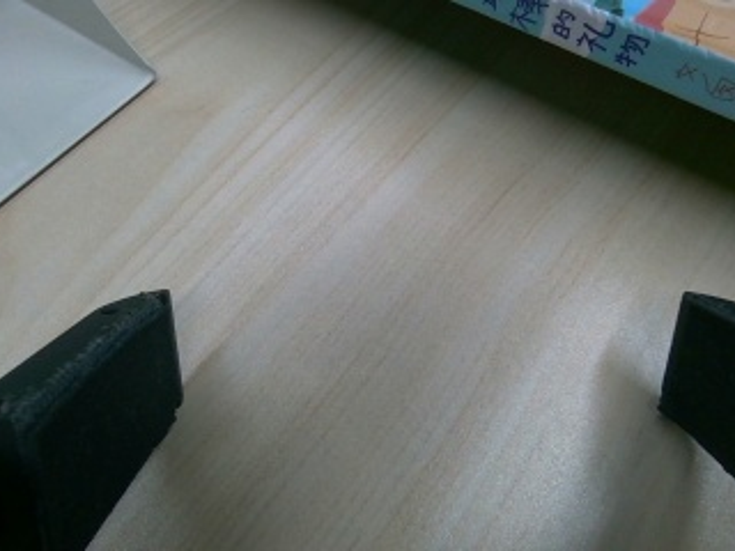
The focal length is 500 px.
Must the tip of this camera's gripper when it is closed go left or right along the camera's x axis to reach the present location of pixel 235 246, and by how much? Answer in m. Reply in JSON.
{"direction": "left", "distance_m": 0.041}

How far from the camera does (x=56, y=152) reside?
0.124m

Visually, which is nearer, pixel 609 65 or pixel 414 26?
pixel 609 65

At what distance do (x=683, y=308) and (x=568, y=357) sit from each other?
25 millimetres

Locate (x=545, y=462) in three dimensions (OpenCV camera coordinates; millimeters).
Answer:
(33, 34, 91)

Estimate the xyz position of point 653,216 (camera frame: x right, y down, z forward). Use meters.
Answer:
(0.067, -0.014, 0.114)

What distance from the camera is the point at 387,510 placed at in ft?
0.288

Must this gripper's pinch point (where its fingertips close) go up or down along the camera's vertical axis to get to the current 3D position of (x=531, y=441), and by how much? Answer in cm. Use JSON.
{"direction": "down", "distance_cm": 2.4}

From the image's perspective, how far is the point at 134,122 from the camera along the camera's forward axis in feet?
0.425

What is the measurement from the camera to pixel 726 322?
0.235ft

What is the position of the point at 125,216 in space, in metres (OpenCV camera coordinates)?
(-0.056, -0.014, 0.116)

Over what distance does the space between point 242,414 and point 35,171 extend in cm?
8.1

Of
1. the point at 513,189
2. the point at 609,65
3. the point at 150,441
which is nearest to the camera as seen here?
the point at 150,441

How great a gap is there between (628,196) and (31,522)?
0.410 ft

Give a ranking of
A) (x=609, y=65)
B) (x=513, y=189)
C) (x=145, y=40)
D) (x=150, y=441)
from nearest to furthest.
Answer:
(x=150, y=441), (x=609, y=65), (x=513, y=189), (x=145, y=40)

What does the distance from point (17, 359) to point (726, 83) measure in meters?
0.144

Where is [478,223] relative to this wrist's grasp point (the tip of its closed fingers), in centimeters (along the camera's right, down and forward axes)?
(1.4, -1.9, 0.1)

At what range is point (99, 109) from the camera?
130 mm

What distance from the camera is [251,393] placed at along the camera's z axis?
0.098 m

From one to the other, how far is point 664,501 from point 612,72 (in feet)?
0.357

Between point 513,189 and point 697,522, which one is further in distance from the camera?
point 513,189

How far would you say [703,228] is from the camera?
11.3 centimetres

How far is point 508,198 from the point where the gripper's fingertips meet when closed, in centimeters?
3.4

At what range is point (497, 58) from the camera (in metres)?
0.138

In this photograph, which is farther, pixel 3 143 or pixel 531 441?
pixel 3 143

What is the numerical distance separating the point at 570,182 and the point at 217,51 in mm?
103

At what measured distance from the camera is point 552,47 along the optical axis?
5.51 inches
